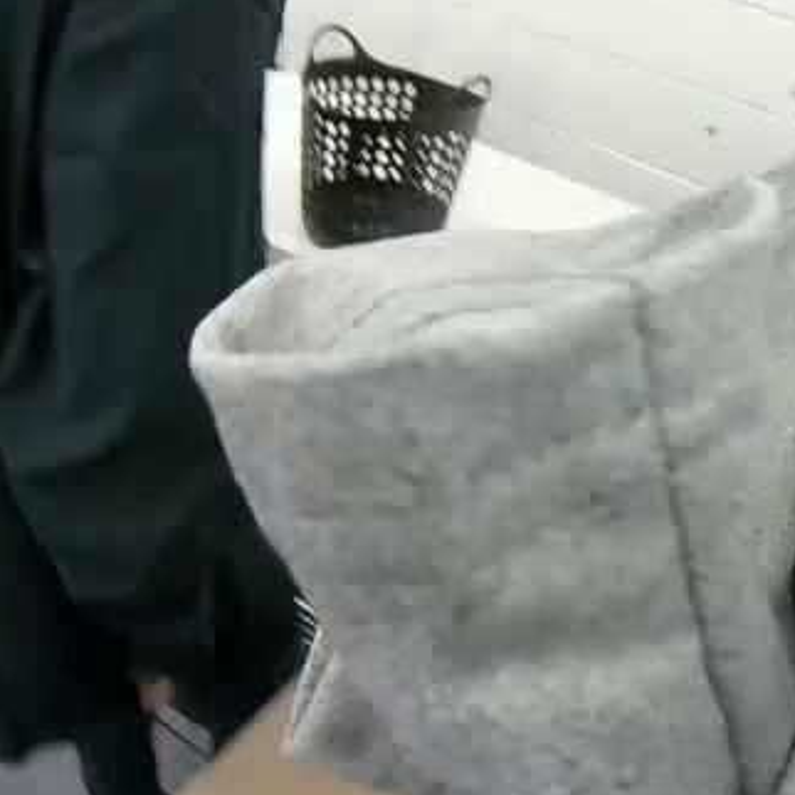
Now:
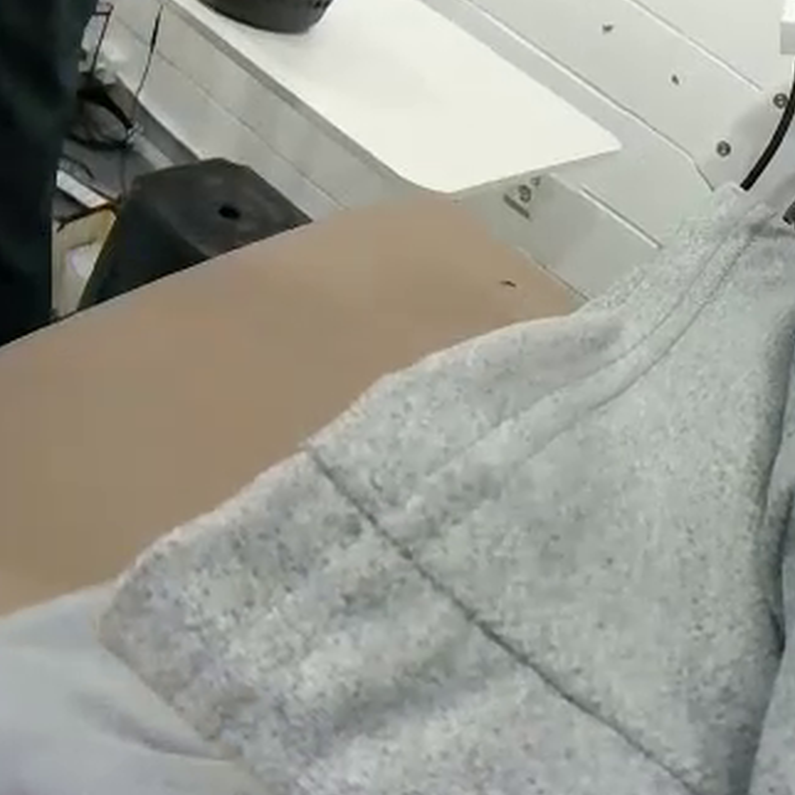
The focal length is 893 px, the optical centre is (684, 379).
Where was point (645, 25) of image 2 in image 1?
[747, 120]
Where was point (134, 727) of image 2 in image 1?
out of view
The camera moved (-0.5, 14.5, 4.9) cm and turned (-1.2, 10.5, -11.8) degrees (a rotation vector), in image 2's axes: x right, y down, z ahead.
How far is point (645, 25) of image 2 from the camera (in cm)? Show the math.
Same point in image 1: (747, 120)
Lens distortion: too large to triangulate
Depth by eye ≈ 162.5 cm
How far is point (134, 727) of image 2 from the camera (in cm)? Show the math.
Same point in image 1: out of view, so can't triangulate
Depth by eye ≈ 30.0 cm
